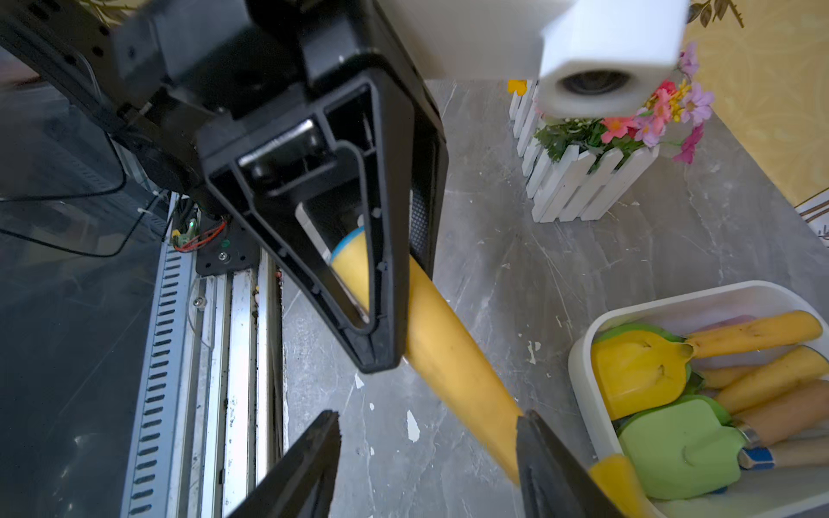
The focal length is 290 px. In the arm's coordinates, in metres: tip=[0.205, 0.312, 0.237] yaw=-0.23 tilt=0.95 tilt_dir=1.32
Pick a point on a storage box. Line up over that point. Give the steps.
Storage box: pixel (583, 359)
Going straight down, the gripper lands at: (418, 425)
Offset right in the picture ≈ 0.151 m
Offset up in the picture ≈ 0.052 m
Picture right, in the arm's axes = (cos(yaw), sin(yaw)) = (cos(-0.23), sin(-0.23)) = (0.974, -0.228)
Picture up, in the arm's axes = (-sin(yaw), cos(yaw)) = (0.228, 0.974)
Move = offset right · picture right + offset up · picture up = 0.151 · (0.974, -0.228) + 0.052 · (0.228, 0.974) = (0.159, 0.016) m
Goal = tip + move = (0.205, 0.312) + (0.159, 0.016) = (0.364, 0.328) m
Distance to move = √(0.159² + 0.016²) = 0.160 m
Lined up before moving (within 0.02 m)? 0.160 ≥ 0.02, so no
